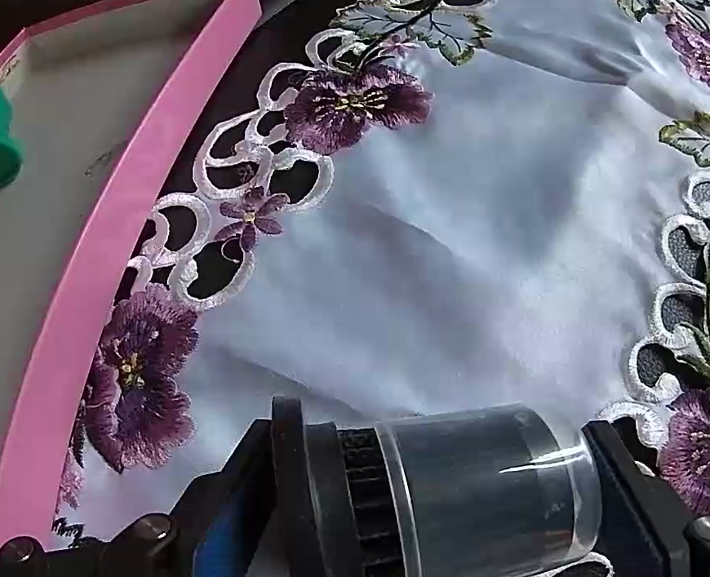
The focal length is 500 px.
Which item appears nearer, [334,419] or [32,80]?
[334,419]

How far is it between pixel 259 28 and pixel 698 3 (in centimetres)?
26.6

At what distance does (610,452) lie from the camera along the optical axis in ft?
0.295

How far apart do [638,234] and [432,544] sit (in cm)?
13.2

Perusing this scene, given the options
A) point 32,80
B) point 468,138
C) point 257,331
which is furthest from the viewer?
point 32,80

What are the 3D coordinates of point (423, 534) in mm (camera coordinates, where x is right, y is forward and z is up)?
(11, 80, -43)

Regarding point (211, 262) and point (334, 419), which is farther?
point (211, 262)

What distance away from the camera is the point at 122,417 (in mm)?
144

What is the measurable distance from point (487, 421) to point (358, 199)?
0.100 m

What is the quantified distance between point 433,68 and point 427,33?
0.029 m

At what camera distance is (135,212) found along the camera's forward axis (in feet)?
0.553

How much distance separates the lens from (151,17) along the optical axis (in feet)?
0.804

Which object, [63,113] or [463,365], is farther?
[63,113]

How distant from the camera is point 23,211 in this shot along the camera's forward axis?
0.200m

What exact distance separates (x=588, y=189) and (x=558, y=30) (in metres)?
0.107

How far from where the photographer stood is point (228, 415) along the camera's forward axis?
0.142 m

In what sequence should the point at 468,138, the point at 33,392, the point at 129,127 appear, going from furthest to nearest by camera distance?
the point at 129,127, the point at 468,138, the point at 33,392

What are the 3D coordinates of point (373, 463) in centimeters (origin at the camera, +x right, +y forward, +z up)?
(0.3, 8.7, -3.1)

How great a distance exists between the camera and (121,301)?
6.45 inches

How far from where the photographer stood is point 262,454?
101 millimetres

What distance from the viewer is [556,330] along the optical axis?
0.469ft

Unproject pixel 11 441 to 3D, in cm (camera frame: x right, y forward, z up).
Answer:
(-9.7, 11.1, -4.1)

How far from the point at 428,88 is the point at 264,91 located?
0.236 feet
